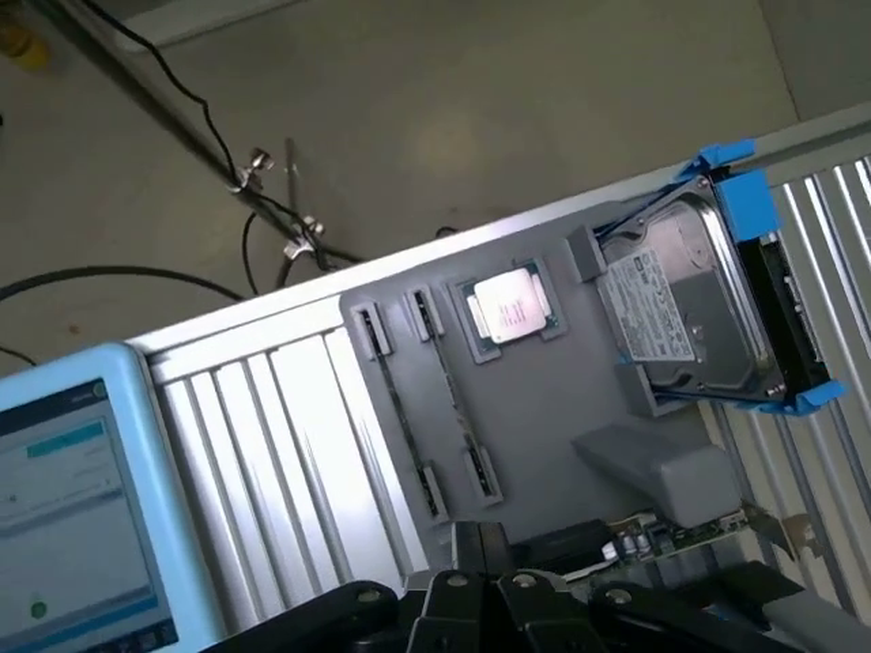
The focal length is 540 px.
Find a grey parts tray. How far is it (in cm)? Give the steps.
Pixel: (549, 388)
Edges: (386, 437), (616, 358)
Apparent size = √((616 - 386)² + (437 - 358)²) = 243 px
Physical size ≈ 16.3 cm
Distance = focal length · physical size / apparent size = 540 · 16.3 / 243 = 36.2 cm
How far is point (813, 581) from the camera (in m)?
0.364
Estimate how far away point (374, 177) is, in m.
1.247
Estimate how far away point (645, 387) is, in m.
0.322
